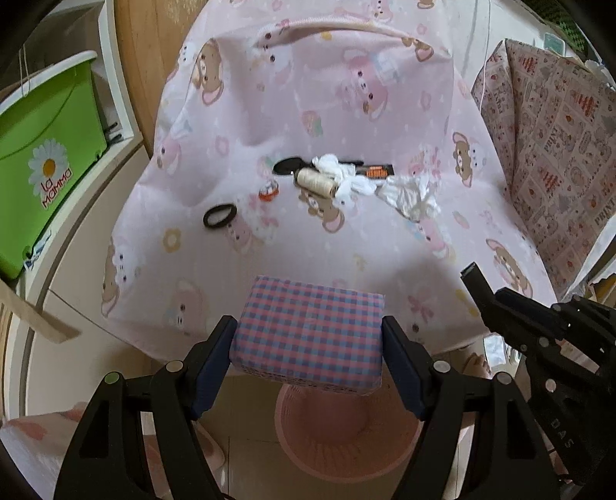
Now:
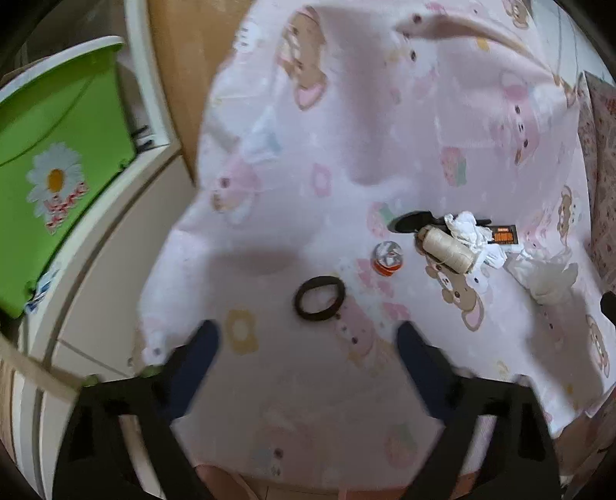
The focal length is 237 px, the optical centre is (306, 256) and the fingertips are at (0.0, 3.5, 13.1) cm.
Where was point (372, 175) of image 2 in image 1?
[256, 139]
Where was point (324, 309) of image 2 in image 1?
[220, 221]
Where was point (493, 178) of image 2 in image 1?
[348, 126]
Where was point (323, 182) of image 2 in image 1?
[224, 147]
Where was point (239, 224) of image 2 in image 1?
[172, 175]
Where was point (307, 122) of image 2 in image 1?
[210, 112]
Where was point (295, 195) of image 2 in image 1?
[204, 155]
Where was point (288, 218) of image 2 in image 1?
[201, 170]
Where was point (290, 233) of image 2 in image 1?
[204, 179]
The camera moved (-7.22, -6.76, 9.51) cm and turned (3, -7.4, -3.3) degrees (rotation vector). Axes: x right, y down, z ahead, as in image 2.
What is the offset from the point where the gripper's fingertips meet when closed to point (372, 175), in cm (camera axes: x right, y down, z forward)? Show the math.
Same point in image 1: (256, 139)
Lens distortion: too large to triangulate
Depth ≈ 17.9 cm
Right of the camera ≈ 5.4 cm
Down from the camera ≈ -6.6 cm
From the fingertips = (right, down, depth) - fingertips = (5.4, -6.6, 17.9) - (0.0, 3.5, 13.1) = (5.4, -10.1, 4.8) cm
Between the fingers? no
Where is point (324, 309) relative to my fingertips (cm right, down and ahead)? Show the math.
Same point in image 1: (220, 221)
Lens distortion: small
Corrected for the turn = (220, 221) rotated by (-3, 7.4, 3.3) degrees = (255, 231)
Shift in y = 231 - 309 = -78 px
Pixels from centre = 231 - 256 = -25 px
Depth = (focal length × move down - pixels from centre × move ahead) / shift = (237 × (-6.76) - (-25) × 9.51) / (-78) = (-1602.12 - (-237.75)) / (-78) = -1364.37 / (-78) = 17.5 cm
Right of the camera = (x - centre x) × depth / focal length = (324 - 306) × 17.5 / 237 = 1.3 cm
Down from the camera = (y - centre y) × depth / focal length = (309 - 256) × 17.5 / 237 = 3.9 cm
From the fingertips = (right, down, depth) - fingertips = (1.3, 3.9, 17.5) - (0.0, 3.5, 13.1) = (1.3, 0.4, 4.4) cm
Between the fingers? no
